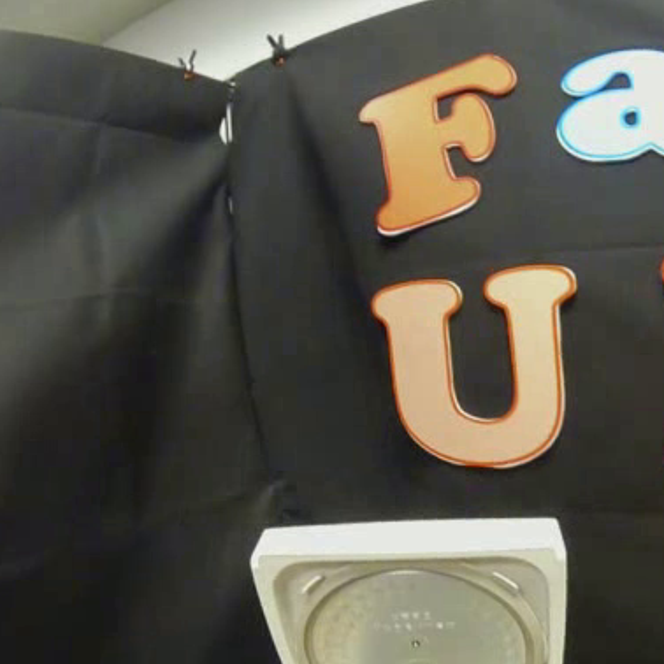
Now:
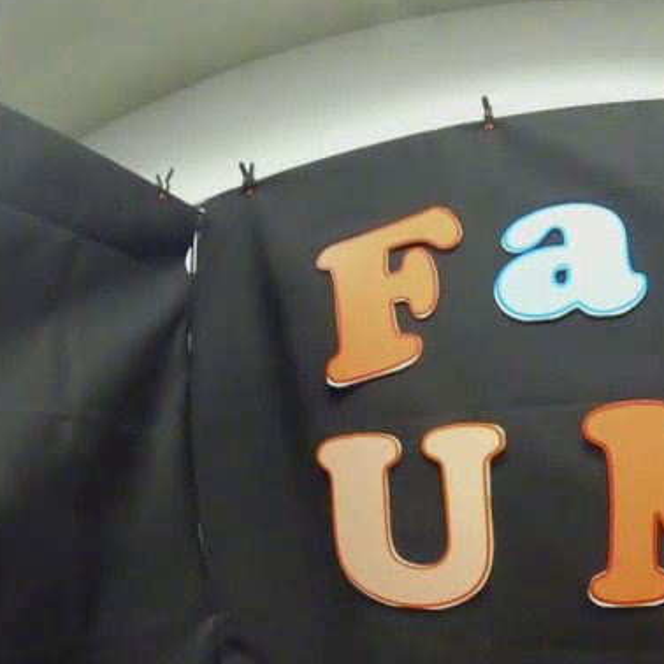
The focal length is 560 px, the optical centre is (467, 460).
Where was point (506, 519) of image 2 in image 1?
[578, 368]
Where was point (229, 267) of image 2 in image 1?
[266, 132]
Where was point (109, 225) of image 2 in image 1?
[132, 110]
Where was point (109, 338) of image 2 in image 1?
[143, 213]
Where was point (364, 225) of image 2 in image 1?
[409, 78]
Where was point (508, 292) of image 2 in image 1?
[573, 133]
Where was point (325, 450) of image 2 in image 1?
[380, 301]
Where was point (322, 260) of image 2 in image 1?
[365, 113]
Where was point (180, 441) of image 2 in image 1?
[228, 310]
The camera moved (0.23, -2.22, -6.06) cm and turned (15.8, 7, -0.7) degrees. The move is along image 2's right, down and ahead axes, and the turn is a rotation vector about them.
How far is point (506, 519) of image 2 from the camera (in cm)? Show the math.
In image 1: (578, 368)
Lens distortion: too large to triangulate
Depth by eye ≈ 79.2 cm
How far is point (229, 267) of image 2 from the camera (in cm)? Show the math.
In image 1: (266, 132)
Lens distortion: too large to triangulate
Depth by eye ≈ 110.6 cm
